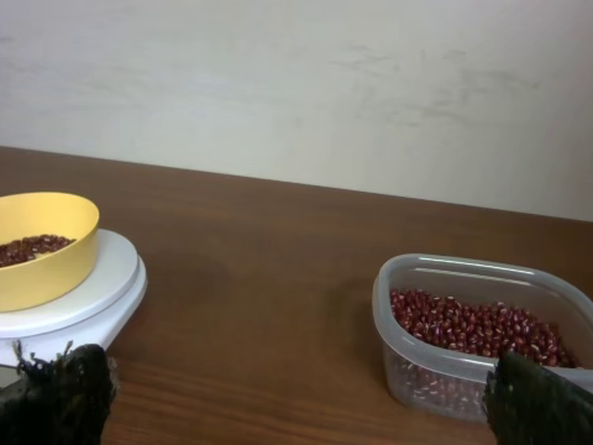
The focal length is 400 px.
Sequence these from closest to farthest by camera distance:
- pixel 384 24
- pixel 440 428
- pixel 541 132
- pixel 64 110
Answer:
pixel 440 428 < pixel 384 24 < pixel 541 132 < pixel 64 110

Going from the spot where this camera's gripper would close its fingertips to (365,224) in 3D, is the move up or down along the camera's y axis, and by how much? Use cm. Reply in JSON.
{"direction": "up", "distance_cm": 3.2}

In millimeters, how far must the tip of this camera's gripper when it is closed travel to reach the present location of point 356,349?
258

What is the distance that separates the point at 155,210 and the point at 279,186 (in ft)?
0.62

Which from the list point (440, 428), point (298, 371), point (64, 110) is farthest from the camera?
point (64, 110)

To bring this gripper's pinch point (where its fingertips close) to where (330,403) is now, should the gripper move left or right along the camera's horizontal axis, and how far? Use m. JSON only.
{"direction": "right", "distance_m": 0.023}

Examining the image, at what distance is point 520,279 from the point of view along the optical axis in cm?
32.2

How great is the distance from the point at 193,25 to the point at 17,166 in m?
0.35

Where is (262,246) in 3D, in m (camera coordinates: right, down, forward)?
(-0.039, 0.028, 0.467)

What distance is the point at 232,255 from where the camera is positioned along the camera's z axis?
44.7 cm

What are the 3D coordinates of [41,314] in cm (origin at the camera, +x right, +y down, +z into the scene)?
(-18.5, 6.7, 29.2)

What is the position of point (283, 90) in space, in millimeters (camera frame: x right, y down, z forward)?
(-18, -188, 574)

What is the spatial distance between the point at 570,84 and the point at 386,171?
0.862 feet

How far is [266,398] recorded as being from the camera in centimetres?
28.9

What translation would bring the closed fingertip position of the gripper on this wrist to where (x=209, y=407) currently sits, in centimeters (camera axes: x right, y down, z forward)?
(-6.2, 9.4, 18.6)

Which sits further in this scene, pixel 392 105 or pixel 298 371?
pixel 392 105

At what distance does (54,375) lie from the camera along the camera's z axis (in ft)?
0.25

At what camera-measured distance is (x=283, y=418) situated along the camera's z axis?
27.6 cm

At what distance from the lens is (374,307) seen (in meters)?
0.28

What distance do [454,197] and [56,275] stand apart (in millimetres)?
529

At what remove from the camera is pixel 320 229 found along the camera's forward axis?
51.2cm

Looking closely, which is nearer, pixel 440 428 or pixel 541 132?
pixel 440 428

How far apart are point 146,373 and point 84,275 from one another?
9.3cm

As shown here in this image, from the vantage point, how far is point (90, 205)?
342 mm

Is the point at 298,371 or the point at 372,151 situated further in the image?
the point at 372,151

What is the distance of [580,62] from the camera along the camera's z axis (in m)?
0.50

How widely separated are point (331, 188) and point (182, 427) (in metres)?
0.43
